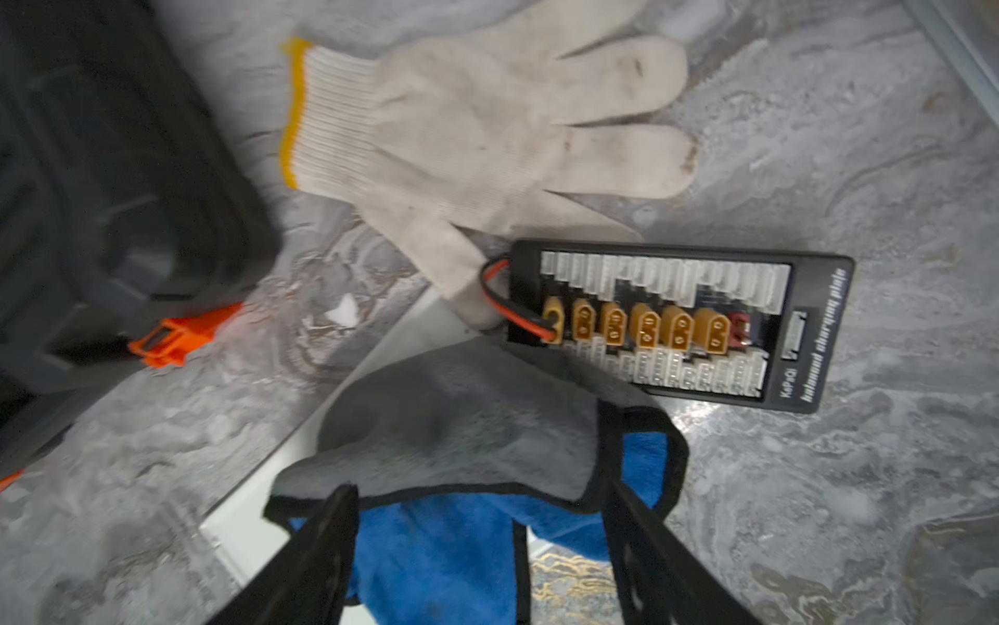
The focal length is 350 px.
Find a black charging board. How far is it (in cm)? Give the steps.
Location: (681, 324)
Endpoints: (669, 395), (684, 246)
Size in the image = sqrt((684 - 669)**2 + (395 - 246)**2) = 150 px
Physical size ~ 6.6 cm
Distance from the camera = focal length * physical size / size in the image = 350 * 6.6 / 150 = 15.4 cm
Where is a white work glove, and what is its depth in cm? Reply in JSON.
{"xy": [487, 125], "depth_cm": 18.5}
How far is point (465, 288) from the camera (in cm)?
19.8
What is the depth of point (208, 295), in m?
0.180
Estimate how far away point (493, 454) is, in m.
0.137
